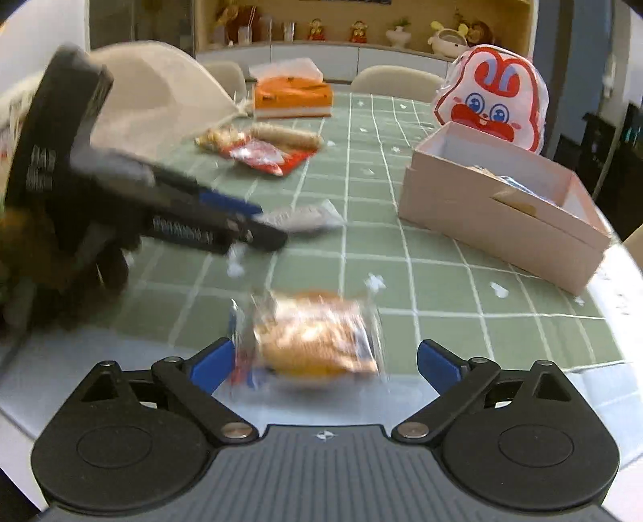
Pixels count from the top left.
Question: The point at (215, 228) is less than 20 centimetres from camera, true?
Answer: Yes.

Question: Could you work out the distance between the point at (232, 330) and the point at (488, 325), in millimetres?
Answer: Approximately 168 millimetres.

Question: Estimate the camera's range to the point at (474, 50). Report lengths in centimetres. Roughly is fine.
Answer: Approximately 37 centimetres.

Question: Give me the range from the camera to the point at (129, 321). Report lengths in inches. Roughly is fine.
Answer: Approximately 7 inches.

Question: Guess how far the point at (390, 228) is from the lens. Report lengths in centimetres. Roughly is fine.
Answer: Approximately 26 centimetres.

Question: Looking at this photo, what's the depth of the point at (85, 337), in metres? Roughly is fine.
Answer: Approximately 0.16 metres.

